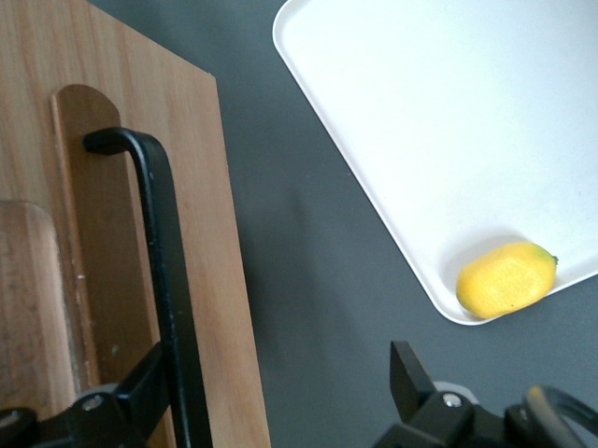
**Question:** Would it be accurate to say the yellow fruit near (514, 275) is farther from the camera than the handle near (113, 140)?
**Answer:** yes

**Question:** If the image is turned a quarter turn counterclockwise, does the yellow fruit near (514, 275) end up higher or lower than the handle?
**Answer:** higher

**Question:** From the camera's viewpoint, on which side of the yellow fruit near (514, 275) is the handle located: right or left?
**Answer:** left

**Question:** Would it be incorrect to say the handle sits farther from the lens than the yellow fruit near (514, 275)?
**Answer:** yes

